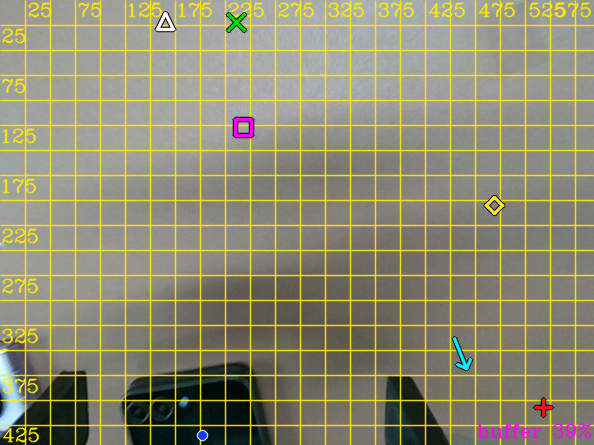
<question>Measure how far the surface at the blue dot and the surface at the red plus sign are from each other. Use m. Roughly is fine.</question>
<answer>0.18 m</answer>
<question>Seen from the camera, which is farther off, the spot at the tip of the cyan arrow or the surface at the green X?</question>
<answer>the spot at the tip of the cyan arrow</answer>
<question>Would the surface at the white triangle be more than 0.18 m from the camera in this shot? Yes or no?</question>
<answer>yes</answer>
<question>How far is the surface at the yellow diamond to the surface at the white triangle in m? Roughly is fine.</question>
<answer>0.18 m</answer>
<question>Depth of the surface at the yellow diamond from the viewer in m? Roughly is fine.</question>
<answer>0.25 m</answer>
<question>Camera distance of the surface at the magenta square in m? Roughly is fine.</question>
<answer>0.24 m</answer>
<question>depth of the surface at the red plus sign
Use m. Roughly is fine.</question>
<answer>0.27 m</answer>
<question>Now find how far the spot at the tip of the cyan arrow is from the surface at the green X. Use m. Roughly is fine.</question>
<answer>0.21 m</answer>
